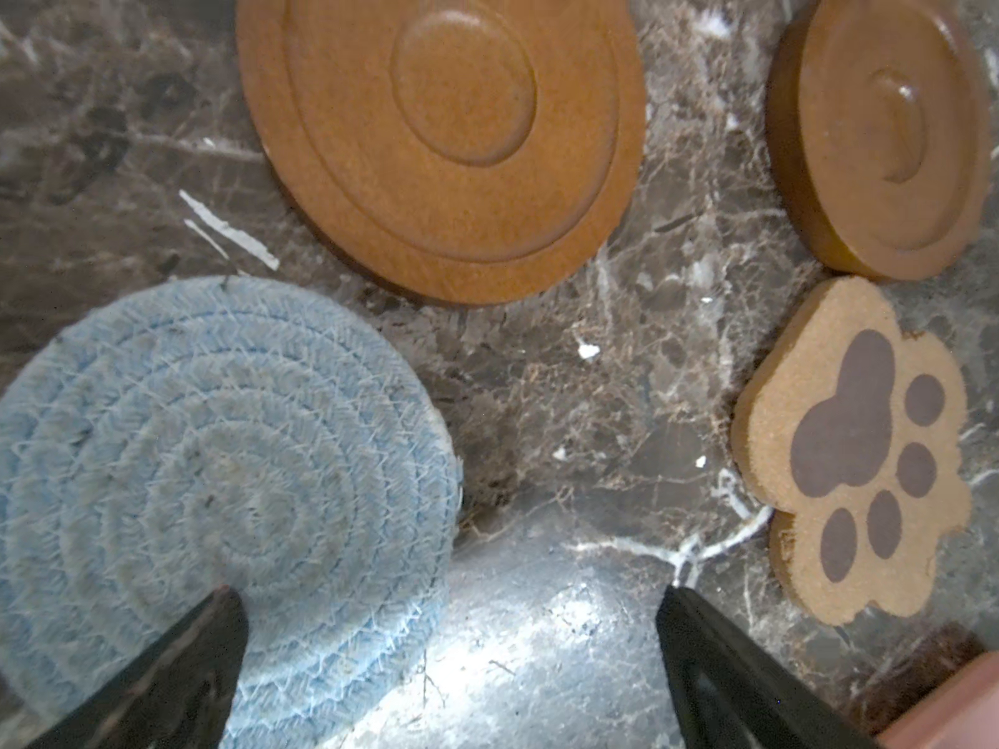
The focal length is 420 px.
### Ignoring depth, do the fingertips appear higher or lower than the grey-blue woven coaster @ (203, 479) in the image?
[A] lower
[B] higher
A

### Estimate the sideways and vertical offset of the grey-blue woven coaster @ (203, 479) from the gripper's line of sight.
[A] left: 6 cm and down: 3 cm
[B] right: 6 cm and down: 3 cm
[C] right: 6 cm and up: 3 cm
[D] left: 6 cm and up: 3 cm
D

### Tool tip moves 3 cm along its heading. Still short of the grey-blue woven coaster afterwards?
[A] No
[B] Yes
A

